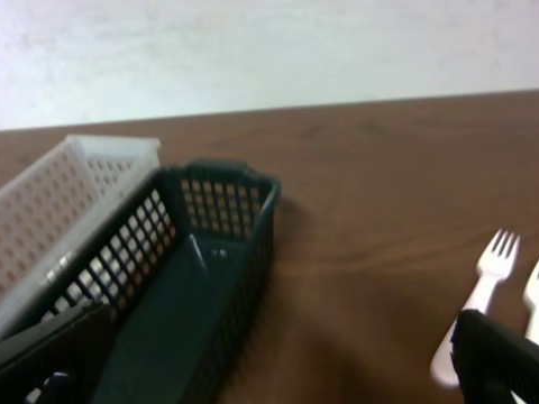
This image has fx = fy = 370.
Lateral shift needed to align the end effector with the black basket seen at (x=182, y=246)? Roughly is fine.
103 mm left

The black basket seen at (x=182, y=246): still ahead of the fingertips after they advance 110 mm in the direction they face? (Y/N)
Y

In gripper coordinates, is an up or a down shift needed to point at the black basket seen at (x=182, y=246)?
down

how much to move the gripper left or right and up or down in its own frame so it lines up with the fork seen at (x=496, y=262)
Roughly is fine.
193 mm right, 113 mm down

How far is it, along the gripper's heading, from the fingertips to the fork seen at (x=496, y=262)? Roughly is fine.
about 201 mm

